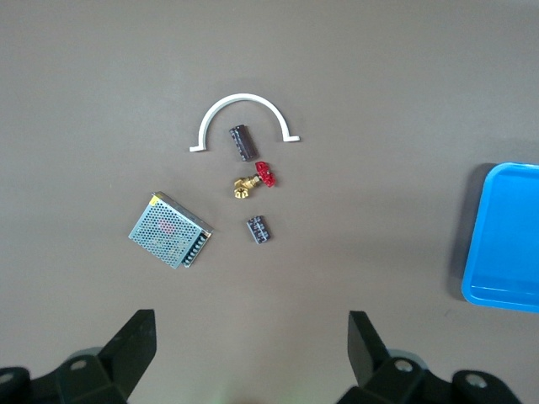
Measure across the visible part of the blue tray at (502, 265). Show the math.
Actual size ≈ 26.2 cm
Edge pixels: (500, 164), (500, 307)
Size in the image = 307 − 164 = 143 px
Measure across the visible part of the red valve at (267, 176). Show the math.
Actual size ≈ 4.9 cm
Edge pixels: (258, 161), (272, 185)
Size in the image = √((272 − 258)² + (185 − 161)²) = 28 px
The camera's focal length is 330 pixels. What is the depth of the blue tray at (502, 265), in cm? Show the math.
Depth = focal length × actual size ÷ size in the image = 330 × 26.2 ÷ 143 = 60.5 cm
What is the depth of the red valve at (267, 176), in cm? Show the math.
Depth = focal length × actual size ÷ size in the image = 330 × 4.9 ÷ 28 = 57.8 cm
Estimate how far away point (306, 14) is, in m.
0.567
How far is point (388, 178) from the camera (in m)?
0.602
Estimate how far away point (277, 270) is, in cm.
64.6
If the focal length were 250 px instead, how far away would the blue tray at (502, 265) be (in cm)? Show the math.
Depth = focal length × actual size ÷ size in the image = 250 × 26.2 ÷ 143 = 45.8 cm
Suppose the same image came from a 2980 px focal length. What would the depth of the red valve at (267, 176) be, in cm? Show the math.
Depth = focal length × actual size ÷ size in the image = 2980 × 4.9 ÷ 28 = 521.5 cm
